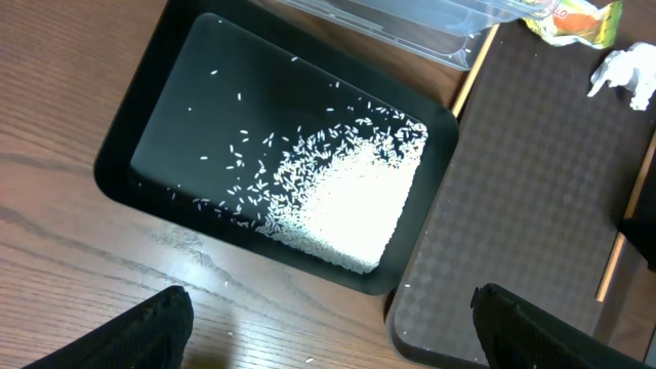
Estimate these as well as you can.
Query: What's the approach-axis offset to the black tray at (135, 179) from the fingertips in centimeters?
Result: Approximately 19.3 cm
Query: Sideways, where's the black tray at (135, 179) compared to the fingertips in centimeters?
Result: Left by 17.2 cm
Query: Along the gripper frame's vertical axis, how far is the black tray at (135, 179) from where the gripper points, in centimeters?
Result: Down by 5.2 cm
